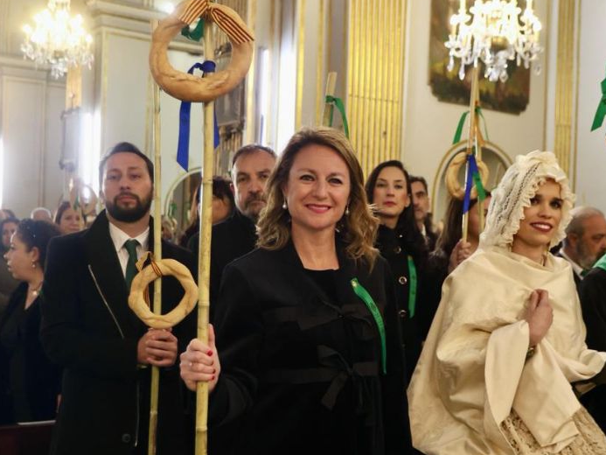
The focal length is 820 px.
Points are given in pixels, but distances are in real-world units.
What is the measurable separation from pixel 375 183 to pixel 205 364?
198cm

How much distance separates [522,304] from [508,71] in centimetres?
741

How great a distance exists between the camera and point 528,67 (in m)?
9.48

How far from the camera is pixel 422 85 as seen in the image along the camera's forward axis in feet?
27.7

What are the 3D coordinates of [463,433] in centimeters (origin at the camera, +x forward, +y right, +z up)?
(229, 46, -58)

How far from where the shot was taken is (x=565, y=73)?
944 centimetres

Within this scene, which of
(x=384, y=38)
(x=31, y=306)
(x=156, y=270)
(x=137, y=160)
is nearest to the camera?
(x=156, y=270)

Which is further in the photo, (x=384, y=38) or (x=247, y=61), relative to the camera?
(x=384, y=38)

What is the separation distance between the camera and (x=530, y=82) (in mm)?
9447

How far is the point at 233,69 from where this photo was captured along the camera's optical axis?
1922mm

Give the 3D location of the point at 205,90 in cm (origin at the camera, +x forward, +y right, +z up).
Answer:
(196, -22, 32)

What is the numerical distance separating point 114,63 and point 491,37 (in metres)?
5.41

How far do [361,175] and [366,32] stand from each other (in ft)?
18.2

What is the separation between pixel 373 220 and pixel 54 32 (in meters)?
9.03

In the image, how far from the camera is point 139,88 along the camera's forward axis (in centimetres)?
1126

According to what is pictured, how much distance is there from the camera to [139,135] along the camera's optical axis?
11.2m

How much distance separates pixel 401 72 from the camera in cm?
785

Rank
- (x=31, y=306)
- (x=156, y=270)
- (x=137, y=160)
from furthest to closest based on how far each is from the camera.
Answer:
1. (x=31, y=306)
2. (x=137, y=160)
3. (x=156, y=270)

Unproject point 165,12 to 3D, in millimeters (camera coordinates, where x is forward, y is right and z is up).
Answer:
(11902, -1923, 3027)

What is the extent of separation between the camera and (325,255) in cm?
212

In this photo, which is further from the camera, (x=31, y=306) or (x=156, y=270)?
(x=31, y=306)

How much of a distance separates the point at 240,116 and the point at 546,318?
18.9 feet

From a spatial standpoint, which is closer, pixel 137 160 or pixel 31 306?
pixel 137 160
